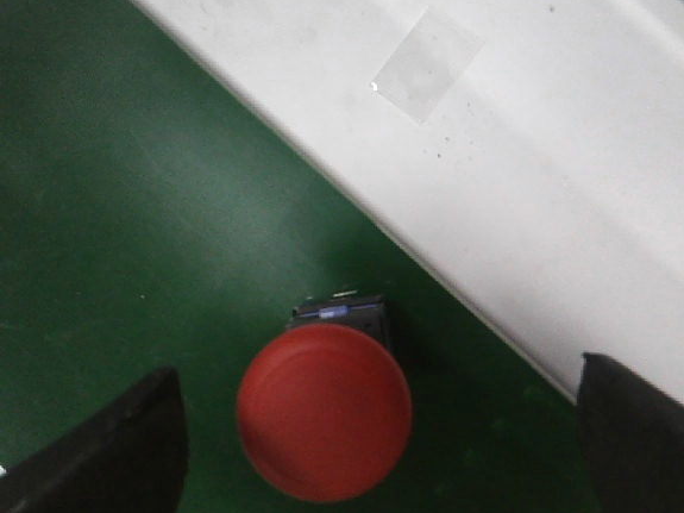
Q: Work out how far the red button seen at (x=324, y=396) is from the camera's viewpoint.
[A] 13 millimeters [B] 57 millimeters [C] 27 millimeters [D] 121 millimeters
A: D
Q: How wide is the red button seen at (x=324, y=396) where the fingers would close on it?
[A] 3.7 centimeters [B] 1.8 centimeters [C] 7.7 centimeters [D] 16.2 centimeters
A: A
